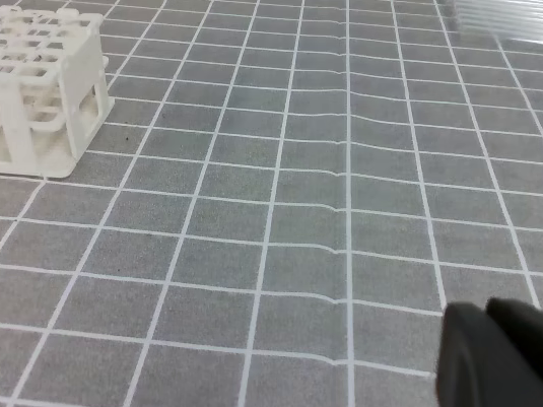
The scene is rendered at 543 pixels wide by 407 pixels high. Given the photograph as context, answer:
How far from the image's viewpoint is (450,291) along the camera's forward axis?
1.056 feet

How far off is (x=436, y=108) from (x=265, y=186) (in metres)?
0.174

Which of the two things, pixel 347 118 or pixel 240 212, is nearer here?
pixel 240 212

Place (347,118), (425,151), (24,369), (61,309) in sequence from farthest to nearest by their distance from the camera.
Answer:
1. (347,118)
2. (425,151)
3. (61,309)
4. (24,369)

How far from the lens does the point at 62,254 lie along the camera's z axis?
1.074 feet

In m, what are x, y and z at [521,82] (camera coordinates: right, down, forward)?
(0.208, -0.100, 0.529)

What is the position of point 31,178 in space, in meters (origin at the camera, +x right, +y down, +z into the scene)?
(-0.149, -0.016, 0.380)

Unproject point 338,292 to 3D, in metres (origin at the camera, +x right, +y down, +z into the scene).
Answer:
(0.034, 0.046, 0.316)

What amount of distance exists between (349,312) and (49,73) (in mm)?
211

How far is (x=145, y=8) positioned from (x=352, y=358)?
18.15 inches

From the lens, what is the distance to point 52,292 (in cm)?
30.5

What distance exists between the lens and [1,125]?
1.192 feet

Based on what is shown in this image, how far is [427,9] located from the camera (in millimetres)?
660

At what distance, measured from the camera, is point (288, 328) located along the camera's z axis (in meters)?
0.295

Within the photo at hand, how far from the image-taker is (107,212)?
1.174 ft

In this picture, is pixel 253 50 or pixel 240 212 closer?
pixel 240 212

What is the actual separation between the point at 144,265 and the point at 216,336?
0.205 ft

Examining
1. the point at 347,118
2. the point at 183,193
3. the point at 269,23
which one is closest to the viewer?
the point at 183,193

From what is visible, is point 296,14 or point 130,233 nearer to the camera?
point 130,233

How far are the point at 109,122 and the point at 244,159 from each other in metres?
0.106

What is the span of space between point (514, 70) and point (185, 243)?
1.170 feet

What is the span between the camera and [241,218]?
360 millimetres

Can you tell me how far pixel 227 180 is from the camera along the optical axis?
391mm
